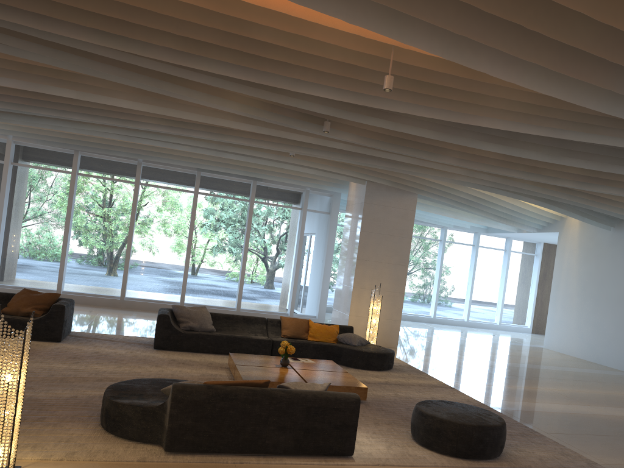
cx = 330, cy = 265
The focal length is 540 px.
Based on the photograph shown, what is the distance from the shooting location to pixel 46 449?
4.24 meters

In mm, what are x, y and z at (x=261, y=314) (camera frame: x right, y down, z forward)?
(-1774, 1263, 13774)

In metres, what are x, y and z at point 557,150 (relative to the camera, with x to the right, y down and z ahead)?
(3.08, -1.55, 7.32)

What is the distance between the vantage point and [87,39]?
16.5 feet

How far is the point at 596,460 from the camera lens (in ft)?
19.2

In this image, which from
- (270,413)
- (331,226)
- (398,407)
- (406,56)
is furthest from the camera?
(331,226)

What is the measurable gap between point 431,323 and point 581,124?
1360cm

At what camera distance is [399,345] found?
41.8ft

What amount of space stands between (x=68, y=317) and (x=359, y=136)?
5280 millimetres

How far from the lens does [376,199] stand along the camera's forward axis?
39.1 ft

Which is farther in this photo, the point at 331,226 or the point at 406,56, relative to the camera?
the point at 331,226

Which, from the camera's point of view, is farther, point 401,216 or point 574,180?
point 401,216

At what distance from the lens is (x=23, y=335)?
381 cm

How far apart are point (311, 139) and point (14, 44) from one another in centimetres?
400

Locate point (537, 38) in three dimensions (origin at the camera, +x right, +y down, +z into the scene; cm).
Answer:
(168, -184, 439)

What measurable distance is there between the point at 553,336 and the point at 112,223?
493 inches

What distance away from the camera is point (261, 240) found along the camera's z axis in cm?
1391

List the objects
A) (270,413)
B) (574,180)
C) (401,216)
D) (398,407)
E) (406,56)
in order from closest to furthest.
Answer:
(270,413) → (406,56) → (398,407) → (574,180) → (401,216)

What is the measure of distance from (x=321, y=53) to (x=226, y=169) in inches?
306

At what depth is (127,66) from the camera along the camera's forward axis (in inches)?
237

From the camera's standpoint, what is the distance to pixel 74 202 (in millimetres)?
12631

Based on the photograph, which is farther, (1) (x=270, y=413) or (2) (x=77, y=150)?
(2) (x=77, y=150)

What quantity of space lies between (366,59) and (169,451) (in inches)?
162
